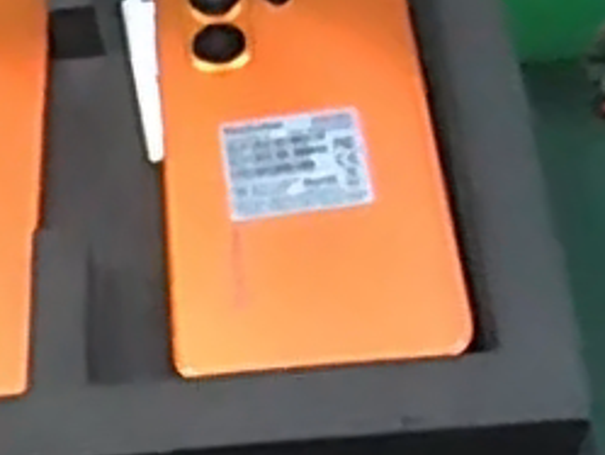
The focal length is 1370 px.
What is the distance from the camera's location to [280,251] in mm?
373

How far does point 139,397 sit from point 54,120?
10.7 cm

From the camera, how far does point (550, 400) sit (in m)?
0.328

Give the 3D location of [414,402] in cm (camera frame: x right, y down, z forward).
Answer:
(2.7, 4.2, 33.1)

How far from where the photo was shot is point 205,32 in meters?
0.416

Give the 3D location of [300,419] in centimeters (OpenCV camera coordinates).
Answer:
(-0.1, 4.6, 33.2)

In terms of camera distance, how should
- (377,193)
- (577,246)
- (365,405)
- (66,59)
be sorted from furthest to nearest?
1. (577,246)
2. (66,59)
3. (377,193)
4. (365,405)

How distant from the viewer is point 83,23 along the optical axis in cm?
42.0

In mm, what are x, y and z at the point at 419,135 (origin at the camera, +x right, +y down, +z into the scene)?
(33, -26, 392)

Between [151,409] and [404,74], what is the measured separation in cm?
13.2

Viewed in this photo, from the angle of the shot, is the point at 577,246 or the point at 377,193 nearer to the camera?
the point at 377,193

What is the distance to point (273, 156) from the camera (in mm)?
390

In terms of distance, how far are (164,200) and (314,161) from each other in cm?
4.4

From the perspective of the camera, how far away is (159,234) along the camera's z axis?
1.245 ft

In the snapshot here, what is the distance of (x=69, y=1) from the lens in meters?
0.414

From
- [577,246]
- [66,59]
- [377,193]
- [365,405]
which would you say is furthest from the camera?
[577,246]

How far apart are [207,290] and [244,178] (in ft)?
0.125

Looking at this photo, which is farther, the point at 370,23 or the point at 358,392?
the point at 370,23

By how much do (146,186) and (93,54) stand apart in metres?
0.058

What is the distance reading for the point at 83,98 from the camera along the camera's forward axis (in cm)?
41.5

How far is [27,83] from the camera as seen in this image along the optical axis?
1.363 ft

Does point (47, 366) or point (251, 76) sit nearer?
point (47, 366)

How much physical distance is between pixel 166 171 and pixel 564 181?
0.212 metres
